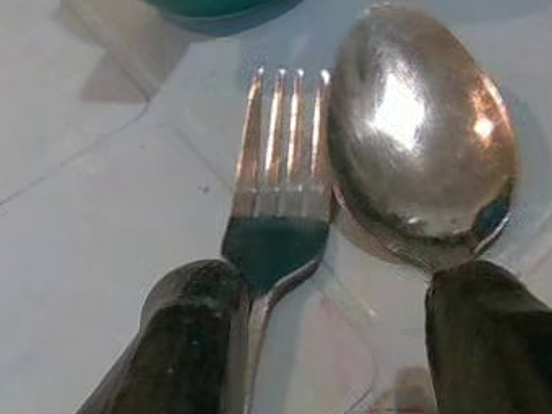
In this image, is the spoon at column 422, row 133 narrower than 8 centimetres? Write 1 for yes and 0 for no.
1

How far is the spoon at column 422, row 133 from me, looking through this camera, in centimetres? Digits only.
12.8

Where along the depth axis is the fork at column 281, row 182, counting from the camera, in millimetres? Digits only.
145

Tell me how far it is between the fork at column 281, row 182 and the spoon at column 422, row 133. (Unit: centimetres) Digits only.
3.3

